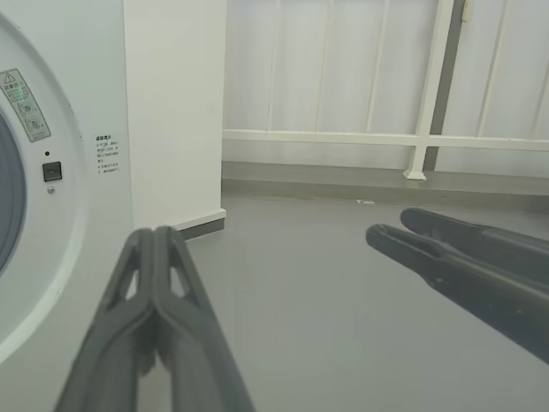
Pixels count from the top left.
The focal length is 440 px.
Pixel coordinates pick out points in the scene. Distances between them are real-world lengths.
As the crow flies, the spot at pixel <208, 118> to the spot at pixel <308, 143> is 76.3 centimeters.
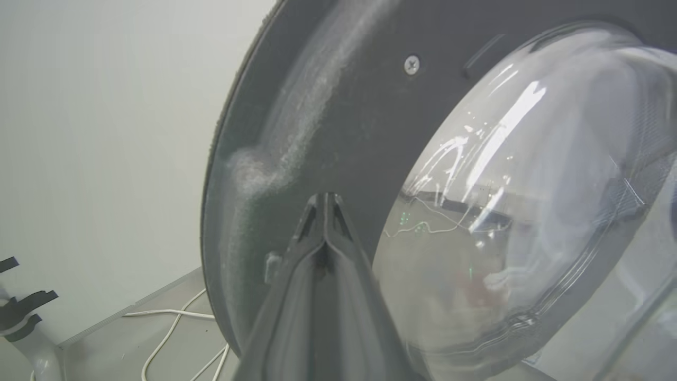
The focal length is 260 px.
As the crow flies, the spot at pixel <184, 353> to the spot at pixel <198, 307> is 15.0 centimeters.
